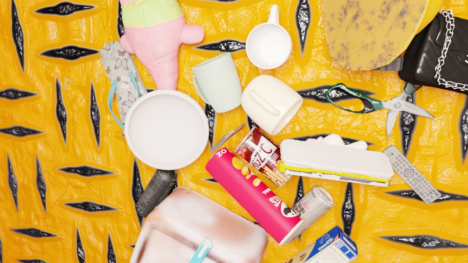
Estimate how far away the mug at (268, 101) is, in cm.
64.6
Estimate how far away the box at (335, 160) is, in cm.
62.4
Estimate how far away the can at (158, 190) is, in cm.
79.5
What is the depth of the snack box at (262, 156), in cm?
69.4
